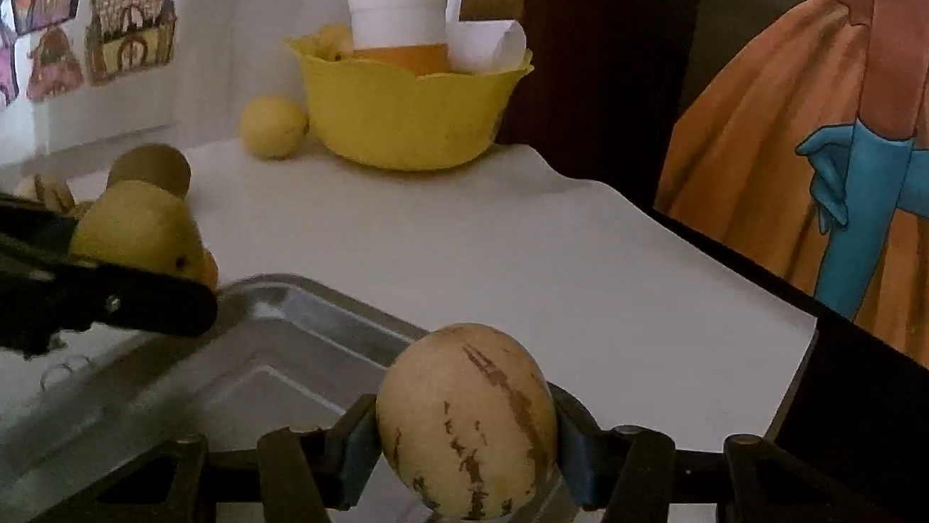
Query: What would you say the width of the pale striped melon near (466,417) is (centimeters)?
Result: 4
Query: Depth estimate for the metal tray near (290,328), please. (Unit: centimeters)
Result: 26
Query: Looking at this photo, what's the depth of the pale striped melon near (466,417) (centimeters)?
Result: 11
